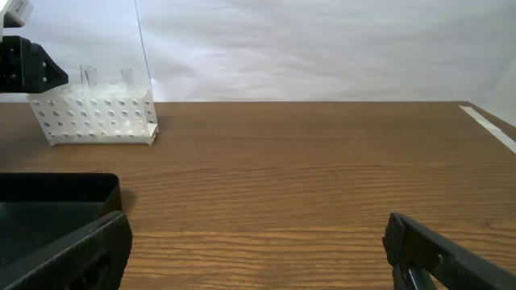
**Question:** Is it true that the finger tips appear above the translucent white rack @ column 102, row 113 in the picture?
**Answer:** No.

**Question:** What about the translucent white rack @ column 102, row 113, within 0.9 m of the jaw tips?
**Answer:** Yes.

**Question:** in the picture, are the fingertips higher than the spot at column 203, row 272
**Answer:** Yes.

